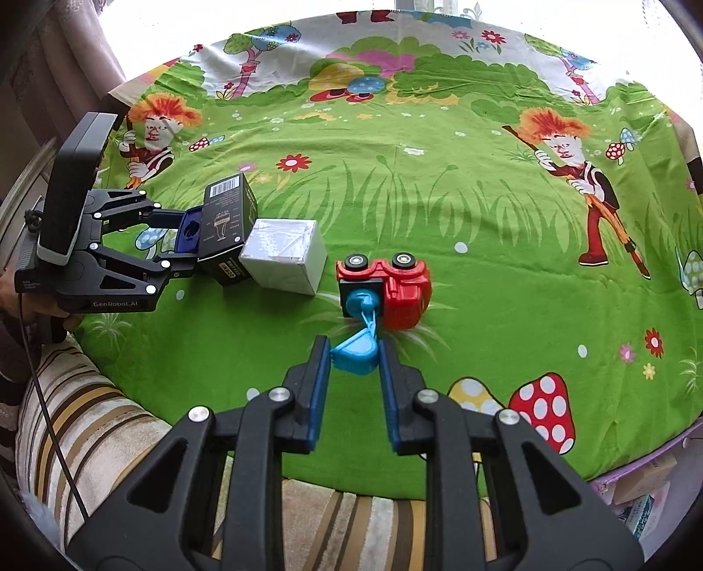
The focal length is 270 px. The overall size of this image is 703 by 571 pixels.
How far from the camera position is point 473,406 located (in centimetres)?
13.5

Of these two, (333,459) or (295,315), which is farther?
(295,315)

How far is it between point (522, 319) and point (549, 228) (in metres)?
0.098

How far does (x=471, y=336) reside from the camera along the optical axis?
6.18 inches

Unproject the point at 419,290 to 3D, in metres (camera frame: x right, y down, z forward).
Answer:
(0.034, 0.009, 0.141)

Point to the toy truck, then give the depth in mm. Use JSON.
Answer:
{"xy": [389, 285], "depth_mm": 142}

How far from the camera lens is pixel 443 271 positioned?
0.597ft

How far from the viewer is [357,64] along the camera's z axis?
34.3 centimetres

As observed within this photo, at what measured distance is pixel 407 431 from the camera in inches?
2.68

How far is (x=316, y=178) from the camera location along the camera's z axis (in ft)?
0.811

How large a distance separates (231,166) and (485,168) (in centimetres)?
28.4

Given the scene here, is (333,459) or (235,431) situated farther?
(333,459)

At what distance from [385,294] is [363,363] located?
4.2 centimetres

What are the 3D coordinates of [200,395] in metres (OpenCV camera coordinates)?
(-0.108, 0.086, 0.152)

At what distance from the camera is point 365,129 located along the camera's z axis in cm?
28.8

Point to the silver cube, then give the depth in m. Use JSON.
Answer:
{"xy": [284, 259], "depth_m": 0.152}

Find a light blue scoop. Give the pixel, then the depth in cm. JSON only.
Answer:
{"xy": [356, 352], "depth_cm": 11.4}

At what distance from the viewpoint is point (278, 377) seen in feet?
0.514

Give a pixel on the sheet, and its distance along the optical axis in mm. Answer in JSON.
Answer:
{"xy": [440, 211], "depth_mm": 209}

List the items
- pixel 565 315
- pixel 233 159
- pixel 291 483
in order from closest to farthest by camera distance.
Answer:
1. pixel 291 483
2. pixel 565 315
3. pixel 233 159

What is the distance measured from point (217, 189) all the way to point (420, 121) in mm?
245
